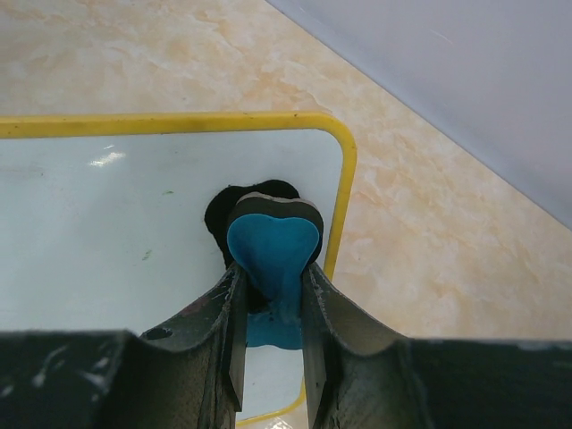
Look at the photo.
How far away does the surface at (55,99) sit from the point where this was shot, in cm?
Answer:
About 28.9 centimeters.
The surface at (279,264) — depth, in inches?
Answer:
It's roughly 4.9 inches from the lens.
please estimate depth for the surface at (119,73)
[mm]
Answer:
309 millimeters from the camera.
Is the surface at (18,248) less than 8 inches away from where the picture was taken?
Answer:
yep
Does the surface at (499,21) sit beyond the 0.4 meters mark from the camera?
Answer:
nope
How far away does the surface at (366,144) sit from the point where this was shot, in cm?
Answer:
Roughly 35.1 centimeters.
